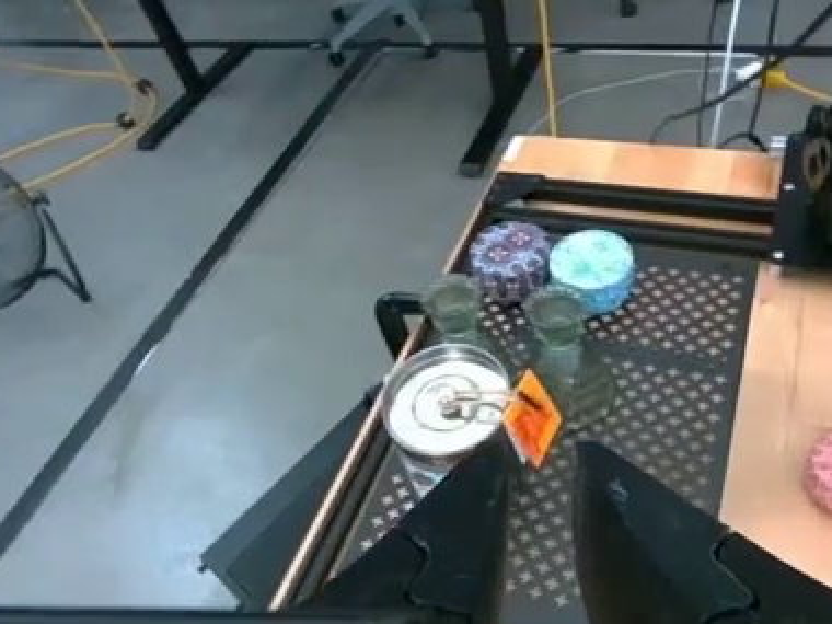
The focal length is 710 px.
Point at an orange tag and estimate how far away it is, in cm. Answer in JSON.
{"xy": [530, 417], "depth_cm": 40.8}
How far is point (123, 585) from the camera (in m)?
1.536
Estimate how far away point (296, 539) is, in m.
1.005
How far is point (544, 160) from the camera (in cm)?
89.6
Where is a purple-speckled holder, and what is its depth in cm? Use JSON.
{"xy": [511, 250], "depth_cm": 54.5}
